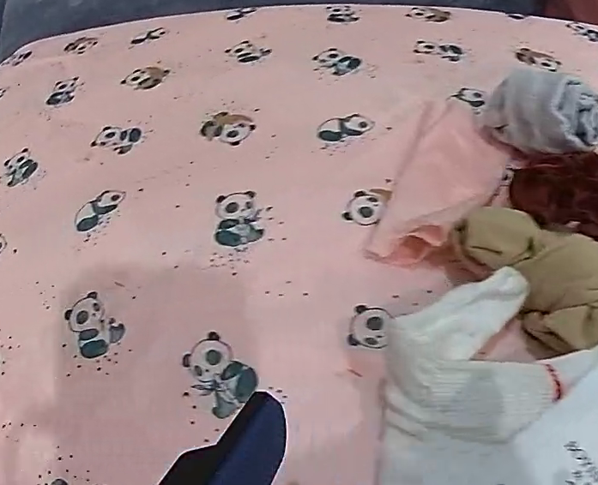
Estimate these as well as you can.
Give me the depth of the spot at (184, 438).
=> 0.197 meters
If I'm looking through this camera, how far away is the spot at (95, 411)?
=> 0.207 meters
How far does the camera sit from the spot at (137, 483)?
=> 0.187 meters
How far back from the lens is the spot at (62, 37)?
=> 0.439 meters
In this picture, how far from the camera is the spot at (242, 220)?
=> 0.263 meters
